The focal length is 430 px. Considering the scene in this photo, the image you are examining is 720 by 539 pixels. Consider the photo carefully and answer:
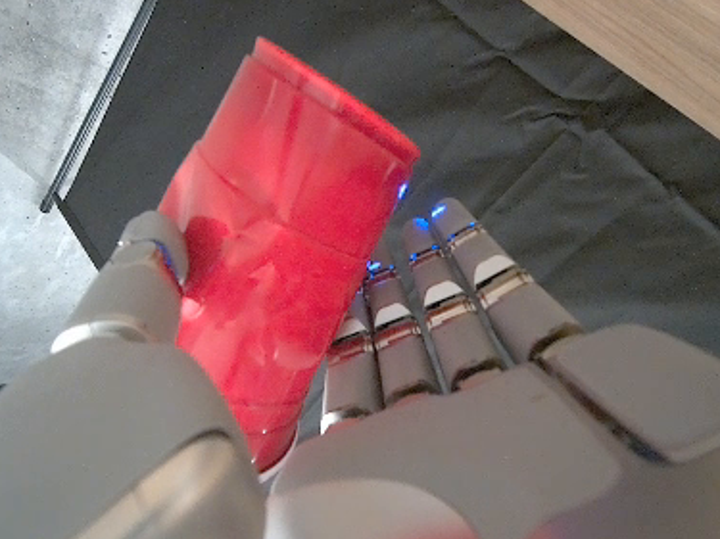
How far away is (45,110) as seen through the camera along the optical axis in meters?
0.80

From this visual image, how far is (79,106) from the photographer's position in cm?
84.8

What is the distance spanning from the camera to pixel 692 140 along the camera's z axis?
45.7 centimetres

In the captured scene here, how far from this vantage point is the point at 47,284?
100.1cm

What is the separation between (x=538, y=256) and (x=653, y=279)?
0.396 feet

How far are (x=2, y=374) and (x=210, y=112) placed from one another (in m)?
0.84

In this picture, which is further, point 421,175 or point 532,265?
point 421,175

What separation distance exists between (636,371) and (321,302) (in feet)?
0.23

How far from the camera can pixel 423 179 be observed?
60.1 cm

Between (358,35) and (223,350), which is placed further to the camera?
(358,35)

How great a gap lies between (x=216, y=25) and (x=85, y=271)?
661 mm

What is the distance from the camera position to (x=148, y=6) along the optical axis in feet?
2.75

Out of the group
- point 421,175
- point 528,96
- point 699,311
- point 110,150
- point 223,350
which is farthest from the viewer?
point 110,150

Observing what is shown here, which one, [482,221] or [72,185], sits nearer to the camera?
[482,221]

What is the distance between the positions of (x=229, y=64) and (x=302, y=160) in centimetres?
75.2

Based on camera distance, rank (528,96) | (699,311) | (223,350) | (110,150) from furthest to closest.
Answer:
(110,150) → (528,96) → (699,311) → (223,350)

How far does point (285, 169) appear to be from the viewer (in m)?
0.10

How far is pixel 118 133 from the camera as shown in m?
0.86

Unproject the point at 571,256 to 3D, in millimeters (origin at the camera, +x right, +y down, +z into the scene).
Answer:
(252, -13, 513)

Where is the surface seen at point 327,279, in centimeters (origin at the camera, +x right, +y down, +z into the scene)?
(-0.8, 0.2, 10.8)

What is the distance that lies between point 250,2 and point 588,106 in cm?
55.2

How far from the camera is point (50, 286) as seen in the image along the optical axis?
3.321 feet

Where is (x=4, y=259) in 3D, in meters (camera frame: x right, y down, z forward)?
(-0.744, -0.017, 0.891)
